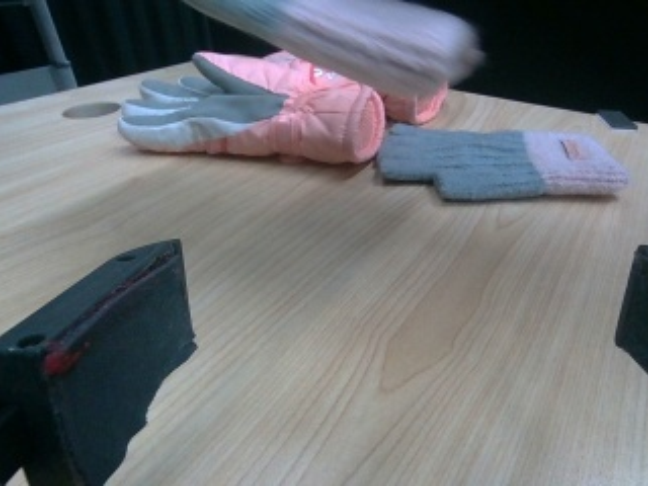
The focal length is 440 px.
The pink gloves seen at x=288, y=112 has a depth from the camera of 30.0 centimeters.
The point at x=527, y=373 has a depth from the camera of 15.5 centimeters.
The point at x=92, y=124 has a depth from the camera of 39.4 centimeters.
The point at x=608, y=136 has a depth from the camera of 34.6 centimeters.
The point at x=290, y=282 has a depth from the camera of 20.5 centimeters.
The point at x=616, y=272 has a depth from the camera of 20.1 centimeters.
